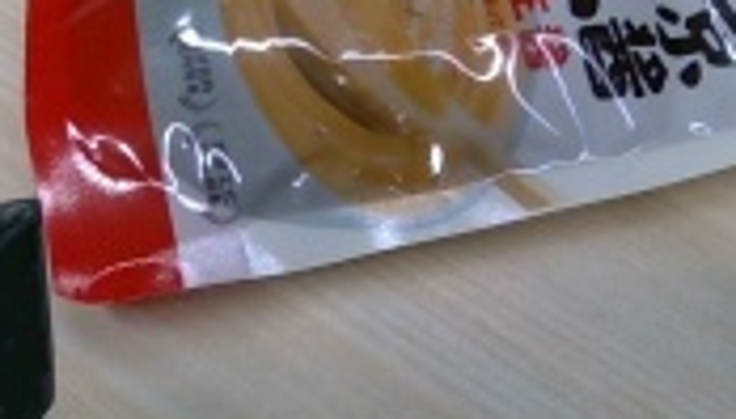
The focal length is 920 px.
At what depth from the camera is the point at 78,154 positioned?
150 millimetres

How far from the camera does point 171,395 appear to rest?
14.3 centimetres

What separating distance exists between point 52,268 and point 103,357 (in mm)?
16

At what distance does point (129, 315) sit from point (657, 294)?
8.5cm

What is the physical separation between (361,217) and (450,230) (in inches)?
0.58

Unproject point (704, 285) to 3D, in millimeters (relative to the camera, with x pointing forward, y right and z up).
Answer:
(150, 55, -12)

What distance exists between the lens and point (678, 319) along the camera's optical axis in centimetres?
14.7

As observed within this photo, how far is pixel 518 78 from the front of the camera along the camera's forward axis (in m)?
0.156

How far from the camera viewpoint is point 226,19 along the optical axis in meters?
0.158

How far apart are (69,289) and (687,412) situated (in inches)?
3.81

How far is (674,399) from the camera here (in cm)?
14.1

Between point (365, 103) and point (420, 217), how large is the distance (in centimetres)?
2.1

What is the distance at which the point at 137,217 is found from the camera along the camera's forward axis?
0.147 metres

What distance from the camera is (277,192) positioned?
15.0cm

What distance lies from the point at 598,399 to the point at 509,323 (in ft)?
0.058

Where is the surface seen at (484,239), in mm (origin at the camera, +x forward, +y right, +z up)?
(155, 19, -5)

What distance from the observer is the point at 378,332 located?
0.482ft

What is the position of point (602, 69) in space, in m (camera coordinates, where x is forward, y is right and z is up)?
(0.158, 0.040, 0.024)
